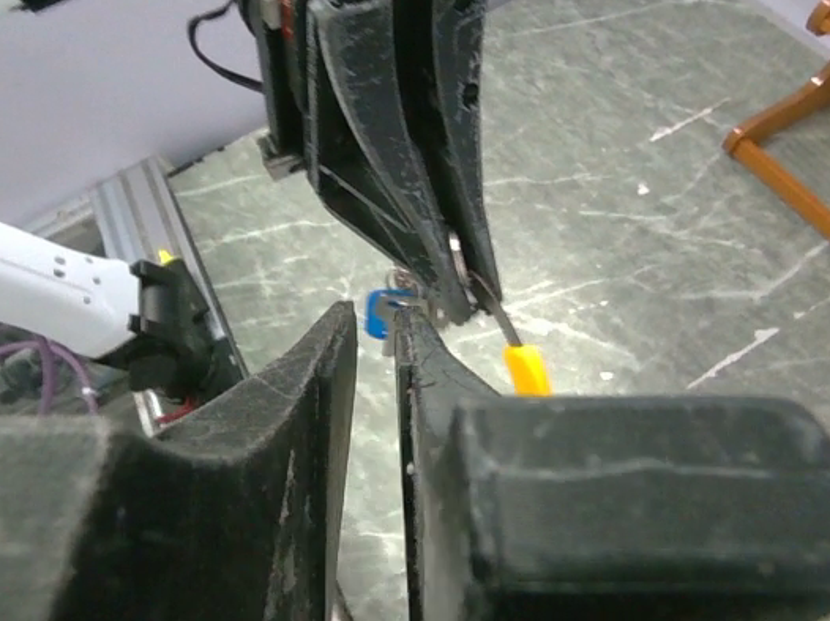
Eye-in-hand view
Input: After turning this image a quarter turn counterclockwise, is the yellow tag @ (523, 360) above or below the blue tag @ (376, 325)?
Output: Above
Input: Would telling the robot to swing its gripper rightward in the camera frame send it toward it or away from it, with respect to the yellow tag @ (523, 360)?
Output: Toward it
